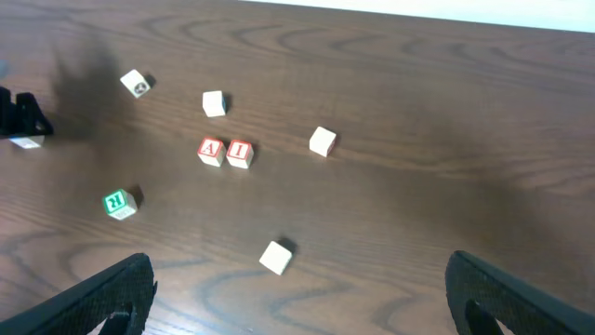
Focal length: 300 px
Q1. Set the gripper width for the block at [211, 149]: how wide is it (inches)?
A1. 1.6

